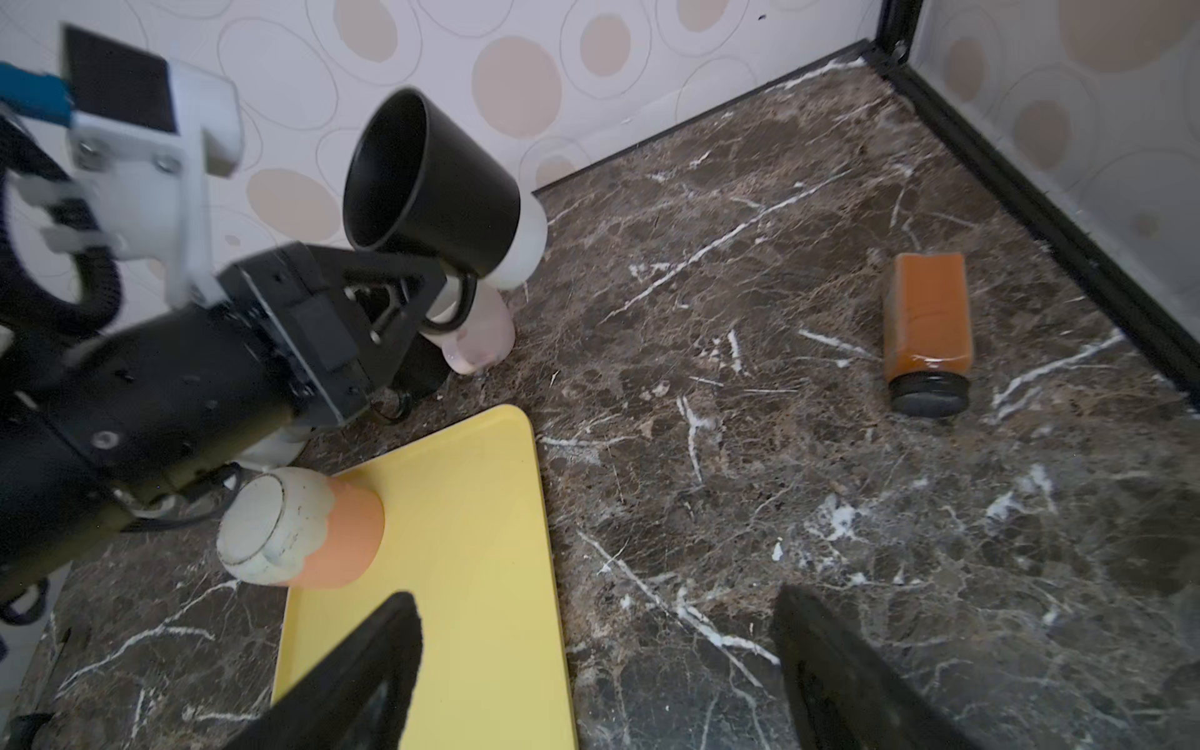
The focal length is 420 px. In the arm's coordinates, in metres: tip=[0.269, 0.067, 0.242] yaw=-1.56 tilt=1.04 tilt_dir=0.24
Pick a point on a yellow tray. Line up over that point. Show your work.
Yellow tray: at (464, 548)
Spot straight below the gripper: (715, 623)
Offset right in the picture ≈ -0.205 m
Offset up in the picture ≈ 0.055 m
Picture right, in the arm's axes = (cos(yaw), sin(yaw)) = (cos(-1.56), sin(-1.56)) = (0.011, -1.000)
Picture up, in the arm's axes = (-sin(yaw), cos(yaw)) = (1.000, 0.011)
Move = offset right × picture right + offset up × picture up = -0.205 × (0.011, -1.000) + 0.055 × (1.000, 0.011) = (0.053, 0.206) m
Target = tip + move = (0.269, 0.067) + (0.053, 0.206) = (0.322, 0.273) m
Distance to move = √(0.053² + 0.206²) = 0.213 m
Already lined up (within 0.02 m)? 0.213 ≥ 0.02, so no
